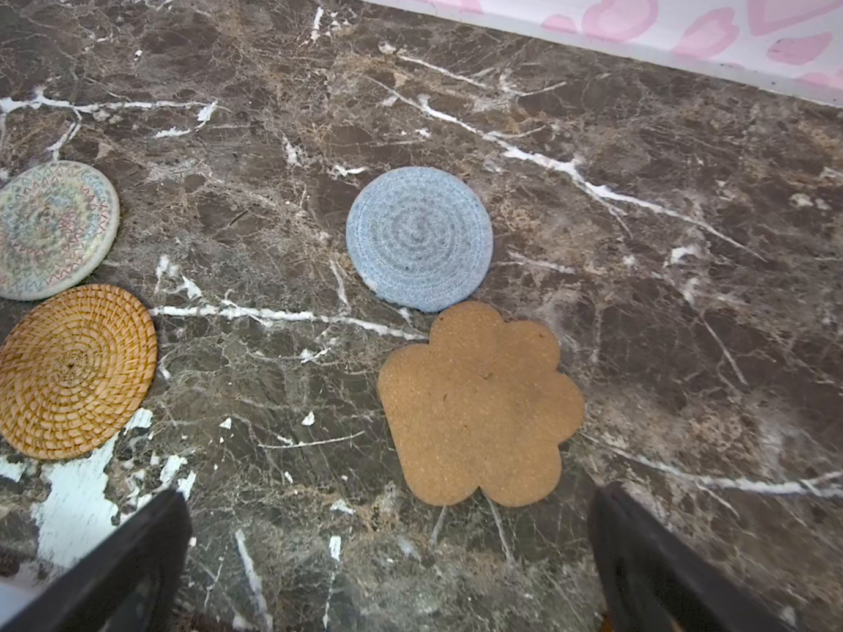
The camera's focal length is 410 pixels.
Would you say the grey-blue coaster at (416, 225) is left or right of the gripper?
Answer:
right
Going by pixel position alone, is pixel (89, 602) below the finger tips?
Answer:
yes
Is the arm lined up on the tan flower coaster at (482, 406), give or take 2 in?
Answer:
no
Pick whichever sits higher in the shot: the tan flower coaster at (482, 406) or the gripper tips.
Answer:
the tan flower coaster at (482, 406)
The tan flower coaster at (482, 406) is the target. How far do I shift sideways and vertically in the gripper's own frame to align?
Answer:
2.4 in to the right, 3.8 in down
